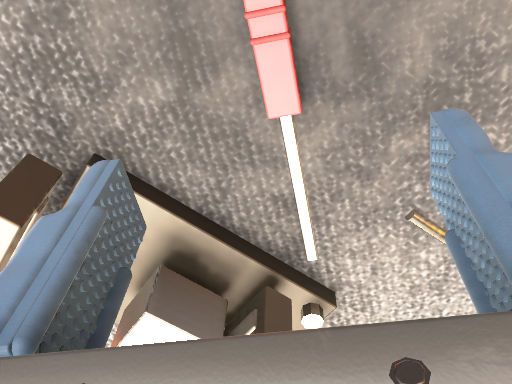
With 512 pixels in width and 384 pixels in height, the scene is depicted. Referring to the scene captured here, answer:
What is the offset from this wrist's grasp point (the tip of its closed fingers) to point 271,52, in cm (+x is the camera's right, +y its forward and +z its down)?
(0.3, 12.9, -7.6)

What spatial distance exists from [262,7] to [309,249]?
0.185m

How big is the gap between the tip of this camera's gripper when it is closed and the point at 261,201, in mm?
199

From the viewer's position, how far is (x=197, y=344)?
0.068 meters

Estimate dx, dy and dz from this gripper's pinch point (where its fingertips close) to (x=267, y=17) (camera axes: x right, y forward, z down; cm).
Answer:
(0.0, 11.8, -9.3)

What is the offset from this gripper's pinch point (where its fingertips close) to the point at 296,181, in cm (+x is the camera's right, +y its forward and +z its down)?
(2.2, 18.7, -0.2)

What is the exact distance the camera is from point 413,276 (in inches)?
15.12

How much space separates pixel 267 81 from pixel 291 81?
0.015 meters

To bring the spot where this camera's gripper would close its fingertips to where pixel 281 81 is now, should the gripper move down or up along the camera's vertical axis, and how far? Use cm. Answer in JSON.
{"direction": "up", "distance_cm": 6.1}

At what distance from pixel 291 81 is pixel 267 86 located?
0.59 inches

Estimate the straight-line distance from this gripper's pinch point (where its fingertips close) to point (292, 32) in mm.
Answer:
161

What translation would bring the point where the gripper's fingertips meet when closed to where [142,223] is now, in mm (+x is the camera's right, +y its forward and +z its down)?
(-44, 8, 16)

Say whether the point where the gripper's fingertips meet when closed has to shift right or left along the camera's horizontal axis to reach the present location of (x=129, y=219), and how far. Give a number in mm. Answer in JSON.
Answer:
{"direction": "left", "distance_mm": 47}

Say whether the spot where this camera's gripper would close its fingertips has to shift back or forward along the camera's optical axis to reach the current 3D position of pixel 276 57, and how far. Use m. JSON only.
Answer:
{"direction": "forward", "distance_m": 0.130}

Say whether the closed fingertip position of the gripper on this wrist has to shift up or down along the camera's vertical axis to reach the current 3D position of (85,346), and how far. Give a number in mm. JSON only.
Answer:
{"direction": "down", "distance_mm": 43}

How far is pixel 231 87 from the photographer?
306 millimetres

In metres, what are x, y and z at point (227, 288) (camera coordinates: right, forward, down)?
(-0.022, 0.377, 0.076)

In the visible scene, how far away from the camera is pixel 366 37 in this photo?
286mm

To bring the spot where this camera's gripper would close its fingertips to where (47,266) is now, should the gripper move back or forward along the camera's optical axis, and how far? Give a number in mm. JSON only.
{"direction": "back", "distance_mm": 44}

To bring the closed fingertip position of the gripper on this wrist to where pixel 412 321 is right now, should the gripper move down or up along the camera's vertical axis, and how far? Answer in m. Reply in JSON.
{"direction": "down", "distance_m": 0.023}
